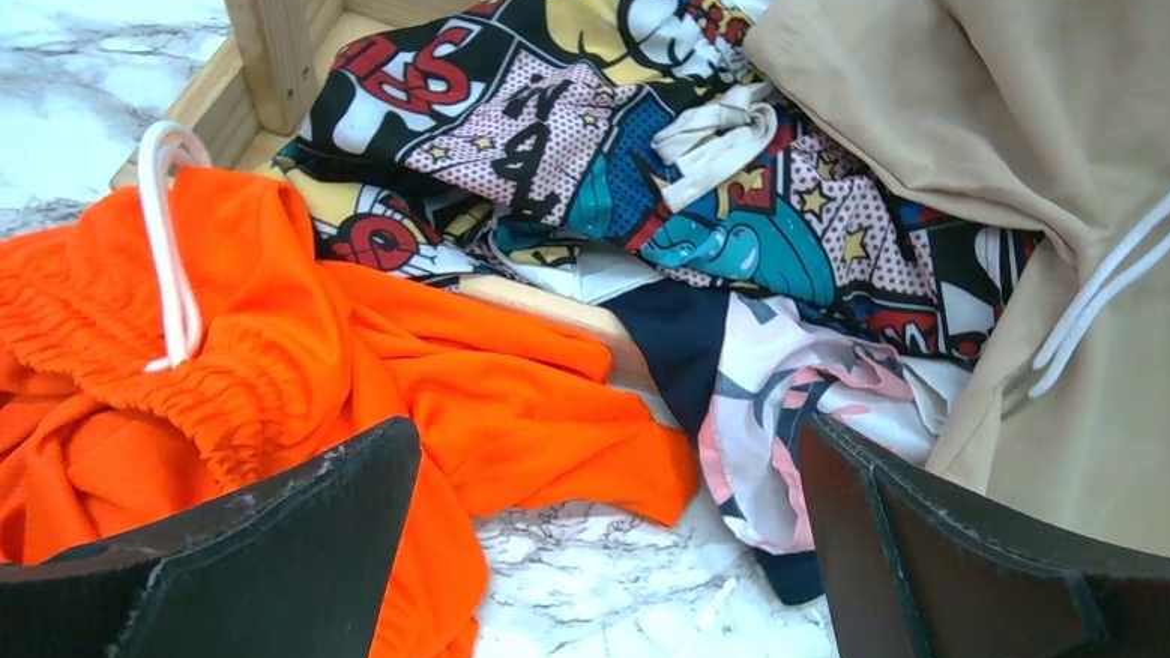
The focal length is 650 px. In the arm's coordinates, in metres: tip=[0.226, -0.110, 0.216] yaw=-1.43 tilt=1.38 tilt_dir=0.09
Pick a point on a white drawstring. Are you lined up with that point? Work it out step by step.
White drawstring: pixel (1098, 292)
Where the gripper would land, going straight down: (521, 580)
Gap right in the picture ~ 0.224 m
Gap up in the picture ~ 0.101 m
Picture right, in the arm's axes = (cos(yaw), sin(yaw)) = (cos(-1.43), sin(-1.43)) = (0.140, -0.990)
Picture up, in the arm's axes = (-sin(yaw), cos(yaw)) = (0.990, 0.140)
Move = gap right * picture right + gap up * picture up = 0.224 * (0.140, -0.990) + 0.101 * (0.990, 0.140) = (0.131, -0.208) m
Goal = tip + move = (0.226, -0.110) + (0.131, -0.208) = (0.357, -0.318) m
Distance to move = sqrt(0.131**2 + (-0.208)**2) = 0.246 m
Lined up (within 0.02 m)? 0.246 >= 0.02, so no
